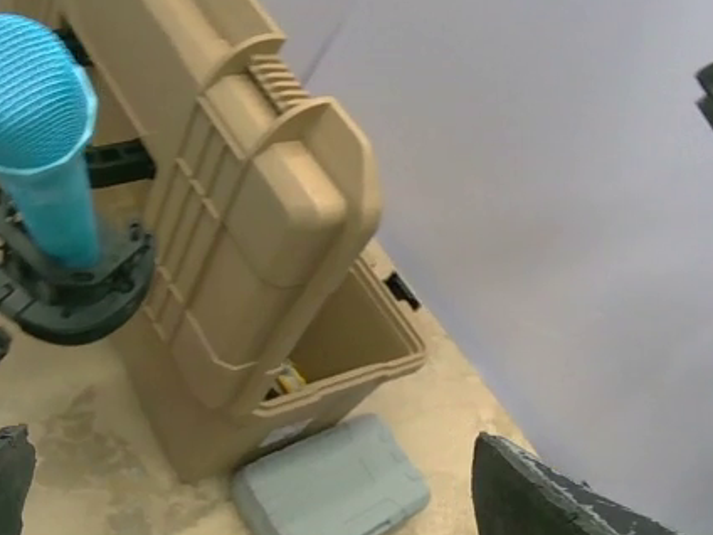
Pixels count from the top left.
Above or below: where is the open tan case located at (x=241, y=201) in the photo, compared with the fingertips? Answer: Above.
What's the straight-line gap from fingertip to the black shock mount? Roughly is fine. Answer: 0.25 m.
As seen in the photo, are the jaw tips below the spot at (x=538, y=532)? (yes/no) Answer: No.
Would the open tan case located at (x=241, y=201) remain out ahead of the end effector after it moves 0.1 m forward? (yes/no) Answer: Yes.
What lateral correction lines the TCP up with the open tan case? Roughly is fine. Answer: Left 0.02 m.
